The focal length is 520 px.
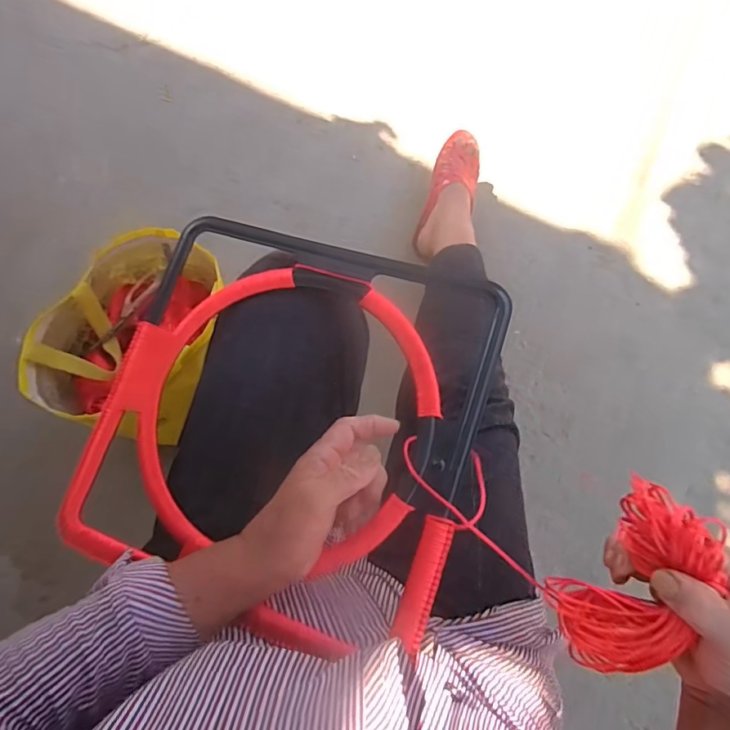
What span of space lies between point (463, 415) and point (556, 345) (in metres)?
0.587

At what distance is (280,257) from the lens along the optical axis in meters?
0.508

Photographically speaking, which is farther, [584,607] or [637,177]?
[637,177]

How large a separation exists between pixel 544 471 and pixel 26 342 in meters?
0.777

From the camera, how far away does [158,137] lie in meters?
1.064

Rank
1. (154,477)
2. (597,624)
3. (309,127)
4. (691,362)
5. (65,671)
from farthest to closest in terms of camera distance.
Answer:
1. (309,127)
2. (691,362)
3. (154,477)
4. (597,624)
5. (65,671)

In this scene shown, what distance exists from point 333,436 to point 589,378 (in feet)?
2.174

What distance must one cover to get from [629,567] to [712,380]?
2.387ft

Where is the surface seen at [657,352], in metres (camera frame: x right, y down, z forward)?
(0.527, -0.021, 0.940)

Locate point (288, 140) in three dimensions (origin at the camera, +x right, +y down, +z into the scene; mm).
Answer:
(-150, -438, 1024)

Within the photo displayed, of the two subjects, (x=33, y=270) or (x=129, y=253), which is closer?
(x=129, y=253)

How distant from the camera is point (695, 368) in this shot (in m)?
0.939

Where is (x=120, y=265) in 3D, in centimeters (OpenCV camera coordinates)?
(-35.5, -14.4, 75.8)

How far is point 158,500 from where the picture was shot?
17.26 inches

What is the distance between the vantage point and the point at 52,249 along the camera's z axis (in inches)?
40.18

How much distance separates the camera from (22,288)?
101.2 cm

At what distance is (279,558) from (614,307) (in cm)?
82.4

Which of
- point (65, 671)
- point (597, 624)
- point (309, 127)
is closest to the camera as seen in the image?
point (65, 671)

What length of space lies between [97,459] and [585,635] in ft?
1.420

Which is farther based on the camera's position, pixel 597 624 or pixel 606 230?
pixel 606 230

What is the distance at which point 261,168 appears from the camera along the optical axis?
3.299ft

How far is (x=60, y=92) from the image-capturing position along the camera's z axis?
1.054 meters

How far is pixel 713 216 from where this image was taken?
3.374 feet
